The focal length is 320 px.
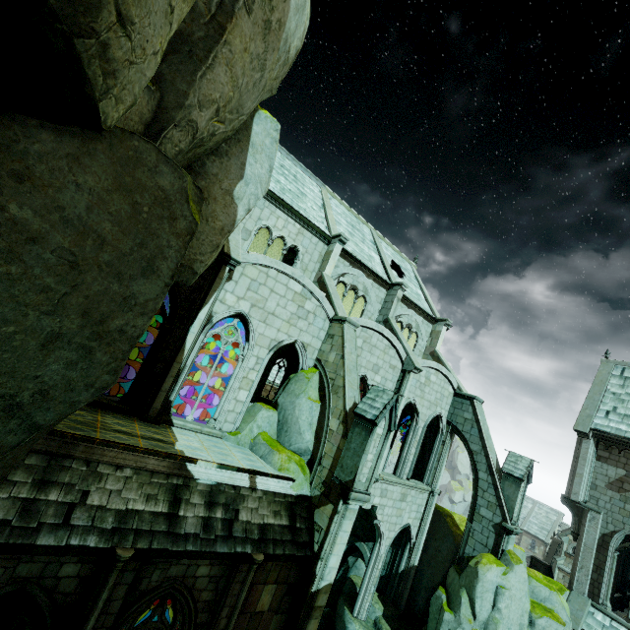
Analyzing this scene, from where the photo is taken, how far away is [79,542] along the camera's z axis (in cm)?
668

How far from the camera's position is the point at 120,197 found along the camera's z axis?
4.37 m

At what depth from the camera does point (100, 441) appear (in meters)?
7.89

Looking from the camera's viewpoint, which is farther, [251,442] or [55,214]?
[251,442]

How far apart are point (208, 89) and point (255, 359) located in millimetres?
9443

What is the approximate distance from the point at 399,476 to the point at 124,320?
18239mm

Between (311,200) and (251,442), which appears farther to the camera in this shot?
(311,200)

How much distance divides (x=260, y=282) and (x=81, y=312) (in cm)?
878

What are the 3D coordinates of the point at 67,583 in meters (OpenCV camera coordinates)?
(-5.25, 5.69, 6.68)

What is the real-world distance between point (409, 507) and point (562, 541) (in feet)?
96.5

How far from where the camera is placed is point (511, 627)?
46.9 feet

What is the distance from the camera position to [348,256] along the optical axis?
19.9 m

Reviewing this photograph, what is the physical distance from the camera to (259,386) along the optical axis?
30391mm

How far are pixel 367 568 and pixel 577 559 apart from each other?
1153cm

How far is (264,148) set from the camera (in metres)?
8.61

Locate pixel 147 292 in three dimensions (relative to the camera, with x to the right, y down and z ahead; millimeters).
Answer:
(-2727, -360, 5117)

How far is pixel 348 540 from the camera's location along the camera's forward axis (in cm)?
2242

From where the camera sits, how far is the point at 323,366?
13.9 metres

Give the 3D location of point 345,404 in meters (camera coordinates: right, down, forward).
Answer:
(1.14, 3.39, 11.98)

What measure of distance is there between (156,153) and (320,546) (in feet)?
37.7

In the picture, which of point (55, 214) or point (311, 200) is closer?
point (55, 214)

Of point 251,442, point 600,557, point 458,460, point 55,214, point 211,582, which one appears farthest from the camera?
point 458,460

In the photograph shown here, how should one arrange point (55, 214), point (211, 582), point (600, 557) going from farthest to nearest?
point (600, 557) → point (211, 582) → point (55, 214)
